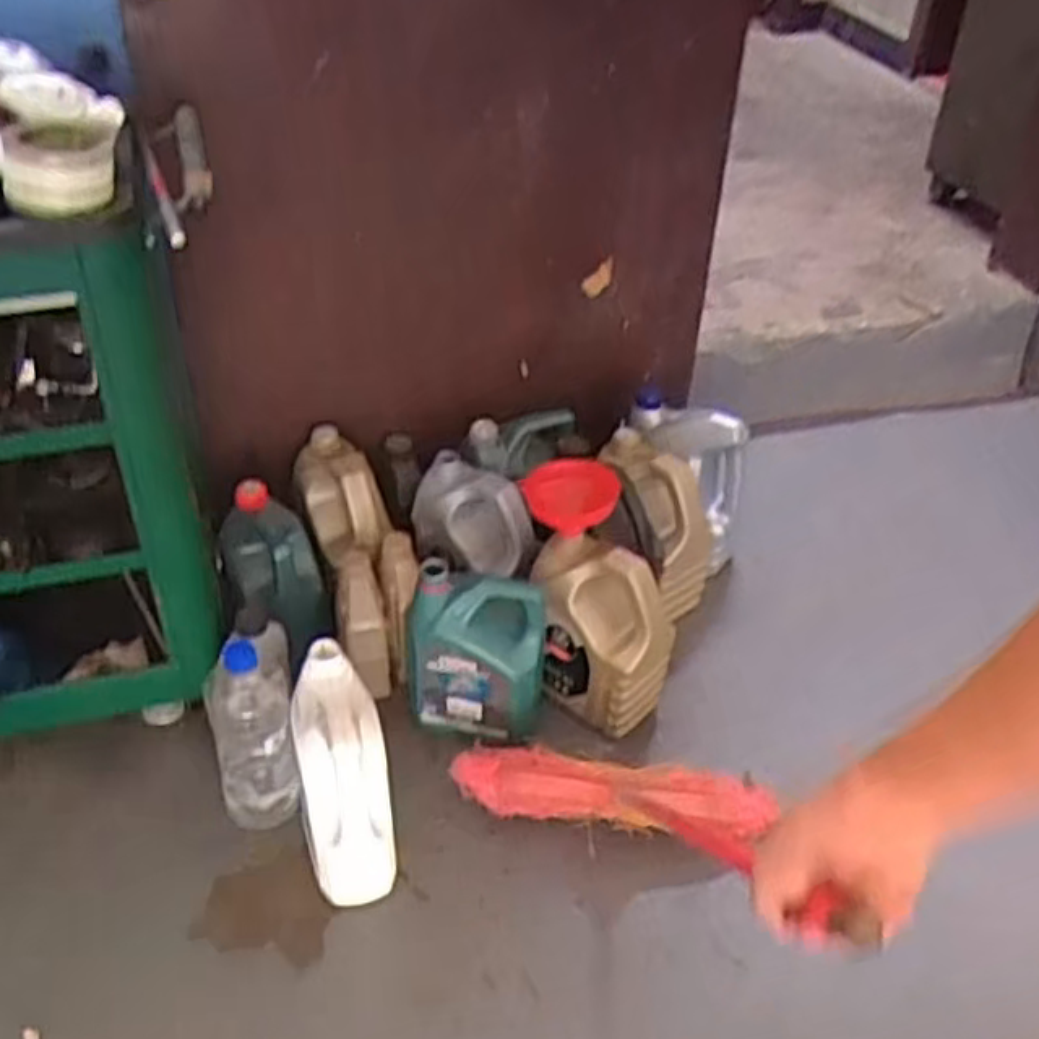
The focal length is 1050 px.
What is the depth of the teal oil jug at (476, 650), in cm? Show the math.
Opposite edges: (477, 574), (477, 738)
Actual size ~ 22.9 cm
Size in the image = 738 - 574 = 164 px
Depth = focal length * actual size / size in the image = 1050 * 22.9 / 164 = 146.6 cm
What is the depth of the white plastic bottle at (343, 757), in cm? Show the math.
Opposite edges: (326, 638), (359, 906)
Actual size ~ 33.7 cm
Size in the image = sqrt((359 - 326)**2 + (906 - 638)**2) = 270 px
Depth = focal length * actual size / size in the image = 1050 * 33.7 / 270 = 131.1 cm
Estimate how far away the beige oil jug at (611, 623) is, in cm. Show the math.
Opposite edges: (590, 534), (618, 738)
Actual size ~ 29.6 cm
Size in the image = sqrt((618 - 590)**2 + (738 - 534)**2) = 206 px
Depth = focal length * actual size / size in the image = 1050 * 29.6 / 206 = 150.9 cm
